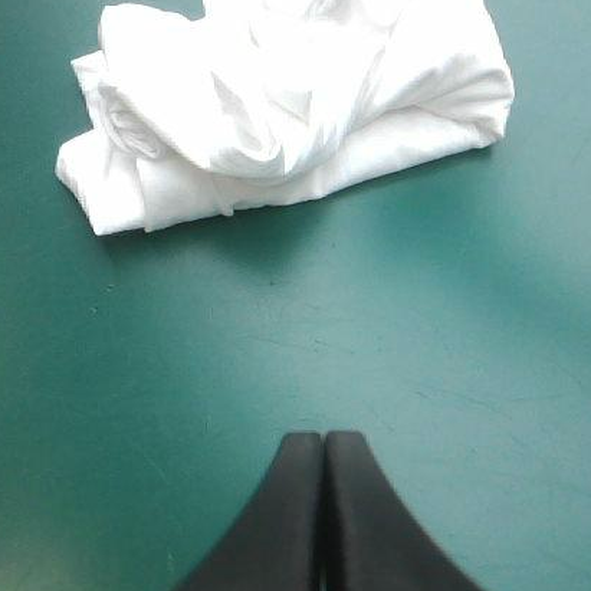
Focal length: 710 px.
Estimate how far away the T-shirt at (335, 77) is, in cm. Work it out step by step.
Real span ≈ 23.7 cm
Edge pixels: (92, 124), (500, 47)
Span in the image = √((500 - 92)² + (124 - 47)²) = 415 px
Distance from the camera = focal length × real span / span in the image = 710 × 23.7 / 415 = 40.5 cm
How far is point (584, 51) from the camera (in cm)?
44.3
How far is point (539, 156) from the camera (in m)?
0.421
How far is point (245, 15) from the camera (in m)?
0.423
